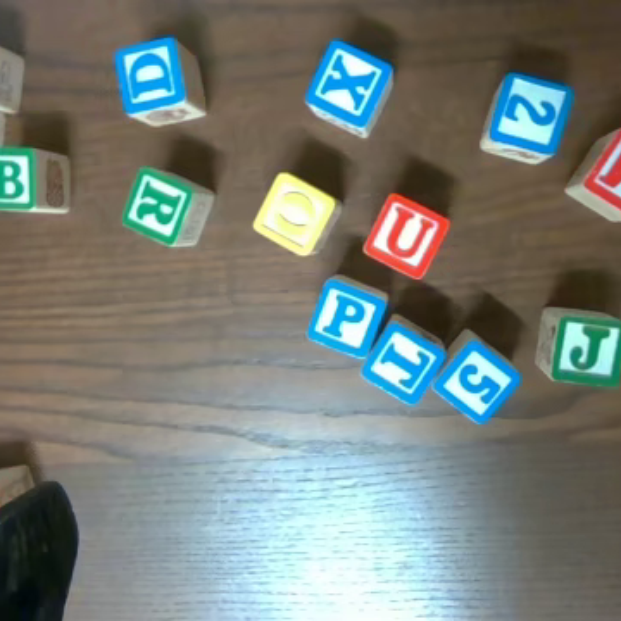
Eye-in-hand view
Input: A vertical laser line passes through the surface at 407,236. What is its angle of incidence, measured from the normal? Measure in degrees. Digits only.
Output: 1
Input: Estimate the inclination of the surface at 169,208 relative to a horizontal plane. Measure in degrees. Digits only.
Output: 1
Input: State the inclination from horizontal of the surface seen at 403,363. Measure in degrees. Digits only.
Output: 1
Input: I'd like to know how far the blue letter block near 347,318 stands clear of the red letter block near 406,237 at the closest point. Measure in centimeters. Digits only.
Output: 1.3
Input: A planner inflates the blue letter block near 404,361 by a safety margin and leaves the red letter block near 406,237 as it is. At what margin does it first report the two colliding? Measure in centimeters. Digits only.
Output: 1.9
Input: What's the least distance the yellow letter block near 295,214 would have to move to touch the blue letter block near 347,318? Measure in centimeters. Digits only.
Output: 1.4
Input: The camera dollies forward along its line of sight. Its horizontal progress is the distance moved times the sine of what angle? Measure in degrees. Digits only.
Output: 13
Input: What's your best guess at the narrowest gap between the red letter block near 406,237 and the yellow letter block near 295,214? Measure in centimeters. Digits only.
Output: 1.8
